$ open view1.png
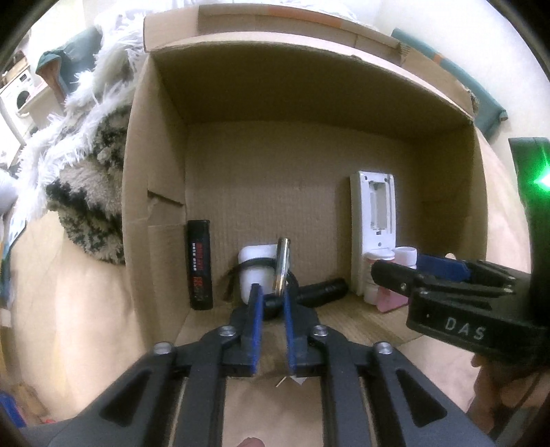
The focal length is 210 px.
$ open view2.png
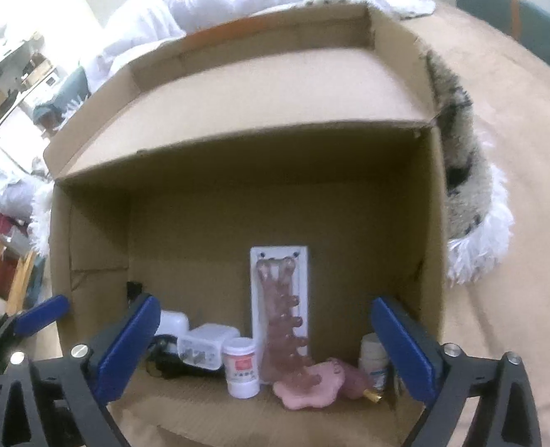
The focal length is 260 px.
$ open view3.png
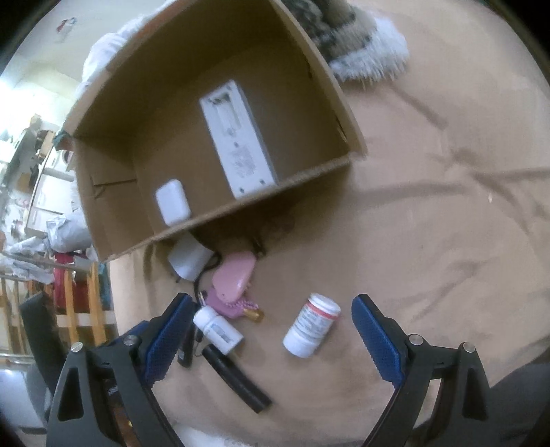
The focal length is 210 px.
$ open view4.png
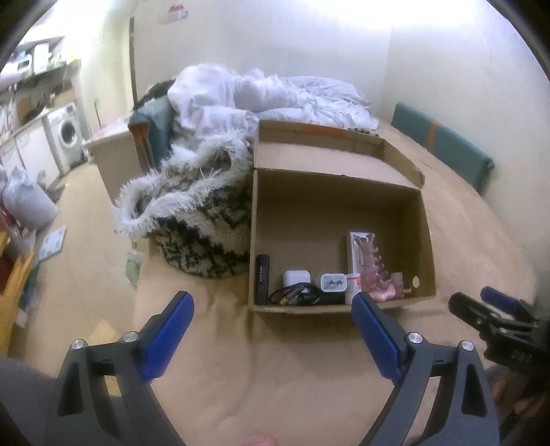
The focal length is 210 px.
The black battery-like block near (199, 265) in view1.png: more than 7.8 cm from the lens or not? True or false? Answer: True.
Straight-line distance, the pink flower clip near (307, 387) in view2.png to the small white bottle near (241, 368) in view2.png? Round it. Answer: My estimate is 5 cm.
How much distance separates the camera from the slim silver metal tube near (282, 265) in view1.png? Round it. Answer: About 16 cm from the camera.
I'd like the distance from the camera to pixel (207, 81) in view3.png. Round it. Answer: Its depth is about 18 cm.
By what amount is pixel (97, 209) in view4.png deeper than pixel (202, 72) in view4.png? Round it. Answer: Looks like 59 cm.
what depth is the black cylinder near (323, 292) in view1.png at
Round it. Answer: The depth is 17 cm.
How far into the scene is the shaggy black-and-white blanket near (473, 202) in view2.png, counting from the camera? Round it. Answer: The shaggy black-and-white blanket near (473, 202) in view2.png sits about 17 cm away.
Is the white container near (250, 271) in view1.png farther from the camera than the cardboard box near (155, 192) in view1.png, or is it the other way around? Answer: The more distant is the white container.
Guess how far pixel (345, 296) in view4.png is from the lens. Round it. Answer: Looks like 29 cm.
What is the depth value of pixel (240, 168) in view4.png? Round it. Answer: Approximately 32 cm.
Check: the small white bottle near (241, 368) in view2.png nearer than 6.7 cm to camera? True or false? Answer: False.
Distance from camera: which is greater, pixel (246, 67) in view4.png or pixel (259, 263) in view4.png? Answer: Pixel (246, 67) in view4.png, by depth.
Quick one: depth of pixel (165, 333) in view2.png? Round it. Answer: Estimated at 20 cm.
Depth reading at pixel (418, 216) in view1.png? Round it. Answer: Approximately 20 cm.
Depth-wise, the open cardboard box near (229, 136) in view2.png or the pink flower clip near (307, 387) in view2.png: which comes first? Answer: The open cardboard box sits closer.
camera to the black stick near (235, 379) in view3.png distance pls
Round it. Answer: It's 16 cm away.
